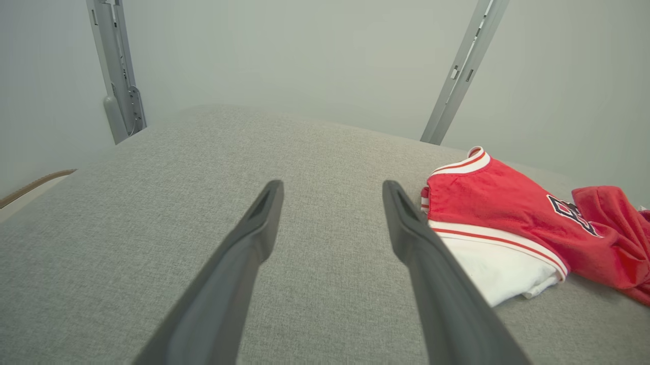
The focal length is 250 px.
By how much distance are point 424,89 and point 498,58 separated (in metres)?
0.21

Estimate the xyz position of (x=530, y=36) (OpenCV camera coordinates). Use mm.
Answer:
(566, -378, 652)

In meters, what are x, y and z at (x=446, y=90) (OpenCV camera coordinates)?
(0.370, -0.255, 0.745)

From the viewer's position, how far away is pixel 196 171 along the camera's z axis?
29.7cm

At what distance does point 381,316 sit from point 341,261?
2.17 inches

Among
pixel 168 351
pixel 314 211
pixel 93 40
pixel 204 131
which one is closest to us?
pixel 168 351

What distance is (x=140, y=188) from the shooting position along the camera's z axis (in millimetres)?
259

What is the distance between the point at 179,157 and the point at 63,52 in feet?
1.69

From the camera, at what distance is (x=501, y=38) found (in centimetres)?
66.1

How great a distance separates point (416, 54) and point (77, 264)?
0.80 meters

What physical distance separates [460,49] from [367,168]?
0.57 meters

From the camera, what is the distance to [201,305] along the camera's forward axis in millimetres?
58

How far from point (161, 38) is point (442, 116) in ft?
2.92

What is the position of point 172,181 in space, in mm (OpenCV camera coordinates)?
(-170, 8, 276)

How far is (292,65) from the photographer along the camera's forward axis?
2.425 feet

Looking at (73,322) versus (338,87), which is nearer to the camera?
(73,322)

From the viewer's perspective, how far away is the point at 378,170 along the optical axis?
360mm

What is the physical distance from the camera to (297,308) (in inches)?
7.58

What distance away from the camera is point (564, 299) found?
23.5 cm

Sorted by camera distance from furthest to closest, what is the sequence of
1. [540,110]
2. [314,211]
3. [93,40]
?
[540,110], [93,40], [314,211]

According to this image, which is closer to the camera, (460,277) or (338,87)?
(460,277)

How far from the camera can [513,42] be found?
0.66m

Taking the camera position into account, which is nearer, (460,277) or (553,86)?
(460,277)
